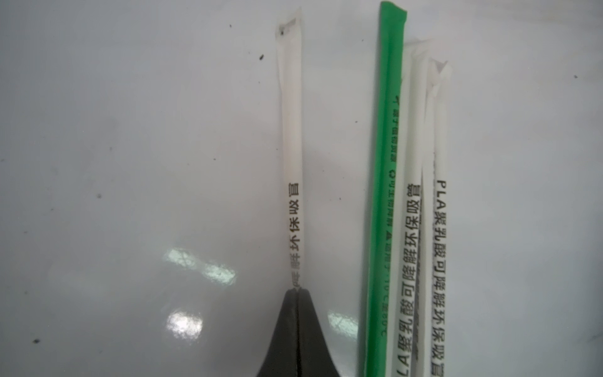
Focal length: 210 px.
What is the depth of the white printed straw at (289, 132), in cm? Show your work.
True size ≈ 12.3 cm
Edges: (288, 21), (292, 280)
Size in the image = sqrt((292 - 288)^2 + (280 - 21)^2) = 259 px
Depth = focal length * true size / size in the image = 210 * 12.3 / 259 = 10.0 cm
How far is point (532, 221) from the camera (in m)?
0.12
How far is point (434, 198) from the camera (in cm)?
11.4
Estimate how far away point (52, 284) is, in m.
0.09
